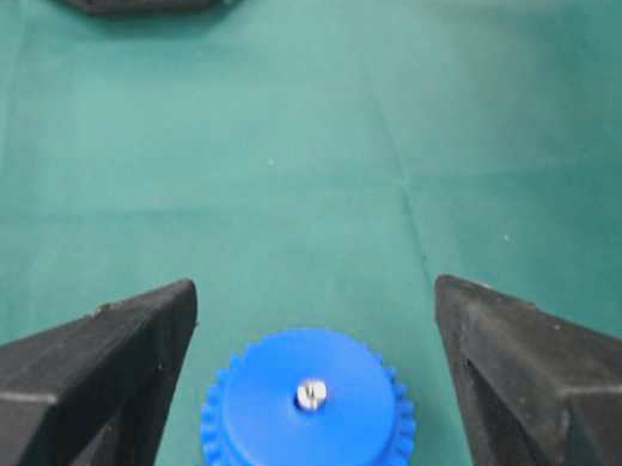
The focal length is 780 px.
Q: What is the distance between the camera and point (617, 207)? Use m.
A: around 0.458 m
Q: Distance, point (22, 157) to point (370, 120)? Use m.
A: around 0.222 m
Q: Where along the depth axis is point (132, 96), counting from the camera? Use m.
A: around 0.529 m
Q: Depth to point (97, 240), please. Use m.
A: around 0.442 m
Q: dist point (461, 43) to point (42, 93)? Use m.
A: around 0.297 m
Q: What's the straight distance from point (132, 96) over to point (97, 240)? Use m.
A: around 0.130 m
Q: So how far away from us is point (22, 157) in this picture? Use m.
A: around 0.487 m
